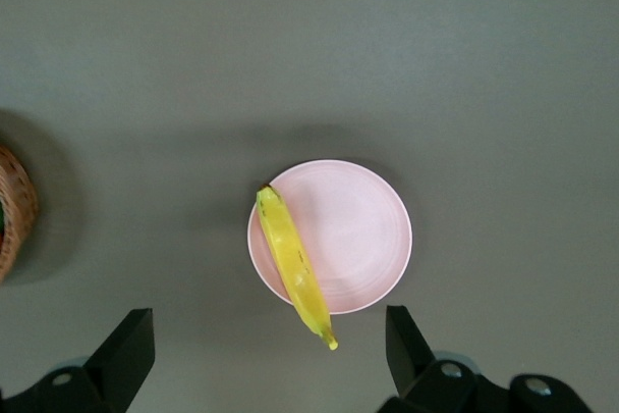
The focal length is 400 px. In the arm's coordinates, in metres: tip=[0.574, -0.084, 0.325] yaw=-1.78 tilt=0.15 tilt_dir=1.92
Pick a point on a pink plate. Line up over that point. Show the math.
Pink plate: pixel (350, 218)
Where the gripper would land: (316, 169)
Gap right in the image ≈ 0.042 m
Gap up in the image ≈ -0.062 m
Image right, in the arm's axes = (cos(yaw), sin(yaw)) = (cos(-1.78), sin(-1.78)) = (-0.208, -0.978)
Image up, in the arm's axes = (-sin(yaw), cos(yaw)) = (0.978, -0.208)
Move = gap right × image right + gap up × image up = 0.042 × (-0.208, -0.978) + (-0.062) × (0.978, -0.208) = (-0.069, -0.028) m
New position = tip + move = (0.574, -0.084) + (-0.069, -0.028) = (0.505, -0.112) m
Distance to move = √((-0.069)² + (-0.028)²) = 0.074 m
Lined up to begin with (within 0.02 m)? 0.074 ≥ 0.02, so no
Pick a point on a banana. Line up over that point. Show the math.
Banana: pixel (287, 250)
Where the gripper would land: (316, 169)
Gap right in the image ≈ -0.032 m
Gap up in the image ≈ -0.091 m
Image right, in the arm's axes = (cos(yaw), sin(yaw)) = (cos(-1.78), sin(-1.78)) = (-0.208, -0.978)
Image up, in the arm's axes = (-sin(yaw), cos(yaw)) = (0.978, -0.208)
Move = gap right × image right + gap up × image up = -0.032 × (-0.208, -0.978) + (-0.091) × (0.978, -0.208) = (-0.082, 0.050) m
New position = tip + move = (0.574, -0.084) + (-0.082, 0.050) = (0.492, -0.034) m
Distance to move = √((-0.082)² + 0.050²) = 0.096 m
Lined up to begin with (within 0.02 m)? 0.096 ≥ 0.02, so no
